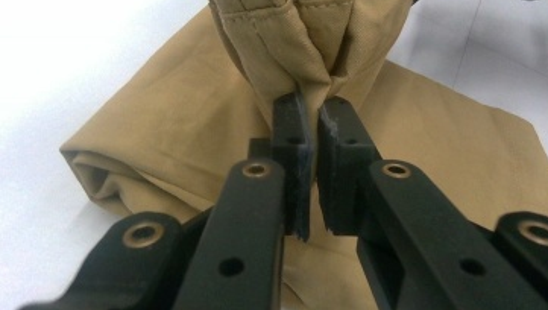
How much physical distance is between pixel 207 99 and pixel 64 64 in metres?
0.099

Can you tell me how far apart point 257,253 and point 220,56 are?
11.8cm

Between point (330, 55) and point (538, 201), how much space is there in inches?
5.94

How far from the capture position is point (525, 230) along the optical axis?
0.059m

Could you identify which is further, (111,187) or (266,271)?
(111,187)

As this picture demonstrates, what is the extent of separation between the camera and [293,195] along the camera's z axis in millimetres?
85

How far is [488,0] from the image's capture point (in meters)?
0.272

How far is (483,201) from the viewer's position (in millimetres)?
163

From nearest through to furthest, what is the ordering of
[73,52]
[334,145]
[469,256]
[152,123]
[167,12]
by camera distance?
[469,256] → [334,145] → [152,123] → [73,52] → [167,12]

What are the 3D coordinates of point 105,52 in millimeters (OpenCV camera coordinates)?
(-95, -58, 187)

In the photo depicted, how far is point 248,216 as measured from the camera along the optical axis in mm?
63

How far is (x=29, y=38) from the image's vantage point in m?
0.184

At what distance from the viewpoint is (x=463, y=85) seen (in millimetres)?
215

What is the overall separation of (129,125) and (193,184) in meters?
0.034

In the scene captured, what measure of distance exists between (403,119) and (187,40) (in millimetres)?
121

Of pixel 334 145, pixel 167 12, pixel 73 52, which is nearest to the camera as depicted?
pixel 334 145

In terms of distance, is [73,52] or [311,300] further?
[73,52]

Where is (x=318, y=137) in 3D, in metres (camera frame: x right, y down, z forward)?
(0.013, -0.005, 0.099)

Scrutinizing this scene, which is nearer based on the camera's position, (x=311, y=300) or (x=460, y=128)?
(x=311, y=300)

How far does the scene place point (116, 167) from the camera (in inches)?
4.82

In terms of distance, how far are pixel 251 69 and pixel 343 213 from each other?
0.169 ft

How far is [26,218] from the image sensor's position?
139 mm

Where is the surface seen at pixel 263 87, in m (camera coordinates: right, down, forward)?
(-0.003, -0.022, 0.105)
